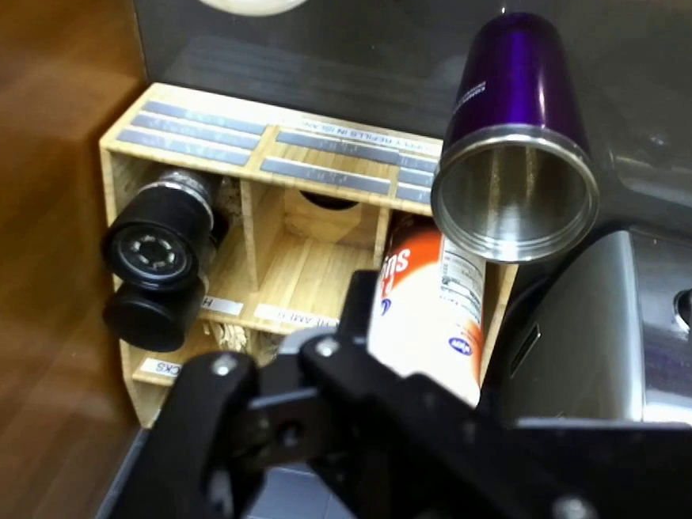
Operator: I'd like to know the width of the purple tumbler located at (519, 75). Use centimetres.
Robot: roughly 7.4 centimetres
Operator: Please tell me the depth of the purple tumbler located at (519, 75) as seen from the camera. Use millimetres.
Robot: roughly 320 millimetres
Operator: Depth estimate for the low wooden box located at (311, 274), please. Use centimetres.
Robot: roughly 50.3 centimetres
